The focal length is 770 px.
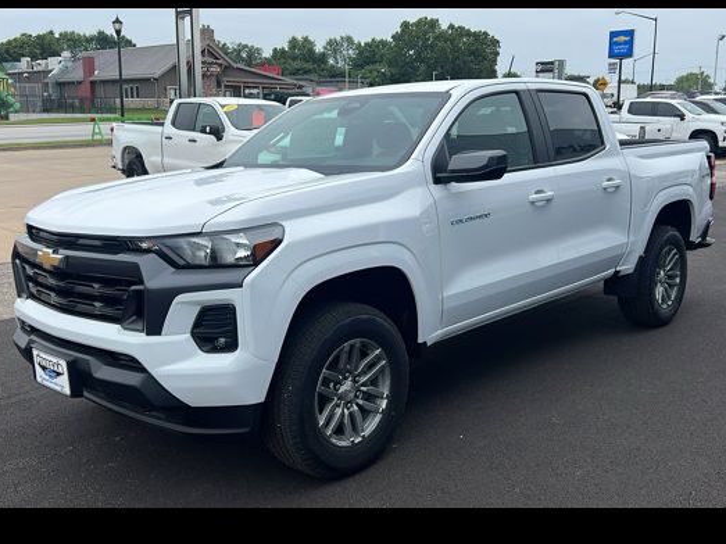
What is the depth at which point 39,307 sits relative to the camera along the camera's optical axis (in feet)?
12.3

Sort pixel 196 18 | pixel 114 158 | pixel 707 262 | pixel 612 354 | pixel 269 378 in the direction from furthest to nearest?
1. pixel 196 18
2. pixel 114 158
3. pixel 707 262
4. pixel 612 354
5. pixel 269 378

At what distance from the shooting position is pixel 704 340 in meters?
5.87

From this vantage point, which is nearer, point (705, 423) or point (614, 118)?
point (705, 423)

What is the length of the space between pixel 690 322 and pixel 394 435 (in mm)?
3374

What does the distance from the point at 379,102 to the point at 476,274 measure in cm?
127

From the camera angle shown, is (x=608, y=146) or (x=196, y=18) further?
(x=196, y=18)

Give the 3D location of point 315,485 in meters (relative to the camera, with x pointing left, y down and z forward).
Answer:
(0.22, 1.01, 3.68)

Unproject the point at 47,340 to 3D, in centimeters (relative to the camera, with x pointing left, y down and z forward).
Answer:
(149, 32, 368)

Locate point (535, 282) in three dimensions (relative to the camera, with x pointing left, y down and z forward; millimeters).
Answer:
(-1060, 64, 4753)

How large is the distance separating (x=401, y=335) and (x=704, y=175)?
12.2 feet

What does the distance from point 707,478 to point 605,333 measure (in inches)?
97.0

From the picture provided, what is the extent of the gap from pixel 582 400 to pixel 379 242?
5.93 ft

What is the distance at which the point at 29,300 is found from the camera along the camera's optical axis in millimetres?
3875

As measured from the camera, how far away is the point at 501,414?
4476 millimetres

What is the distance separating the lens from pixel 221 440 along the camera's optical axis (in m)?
4.20

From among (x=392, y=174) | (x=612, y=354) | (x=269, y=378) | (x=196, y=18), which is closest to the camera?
(x=269, y=378)

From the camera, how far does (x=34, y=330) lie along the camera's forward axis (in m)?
3.81

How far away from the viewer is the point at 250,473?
3809 millimetres

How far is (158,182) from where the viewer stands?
4144mm

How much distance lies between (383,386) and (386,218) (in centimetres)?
83

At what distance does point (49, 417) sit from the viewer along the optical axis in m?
4.52

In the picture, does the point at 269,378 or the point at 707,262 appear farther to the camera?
the point at 707,262
